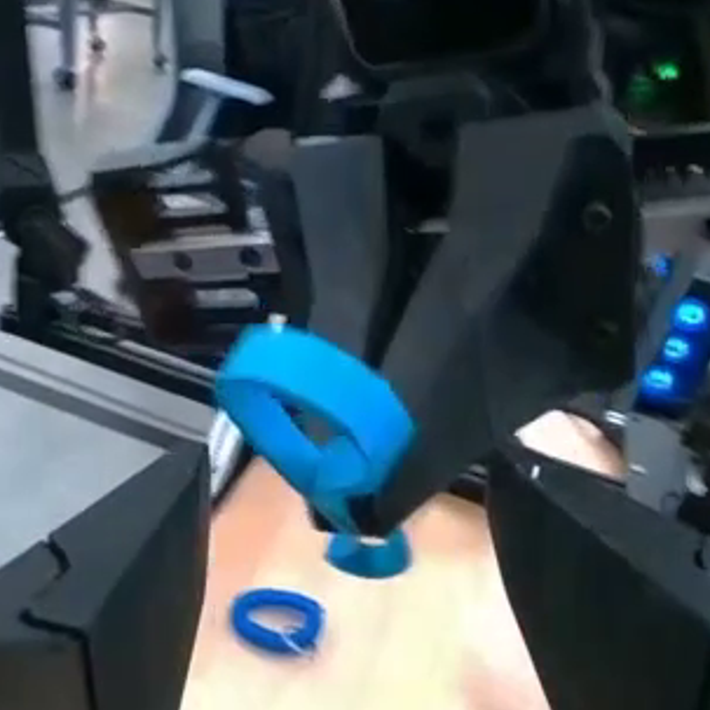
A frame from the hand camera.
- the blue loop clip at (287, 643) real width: 2.3 inches
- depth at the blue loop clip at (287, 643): 18.3 inches
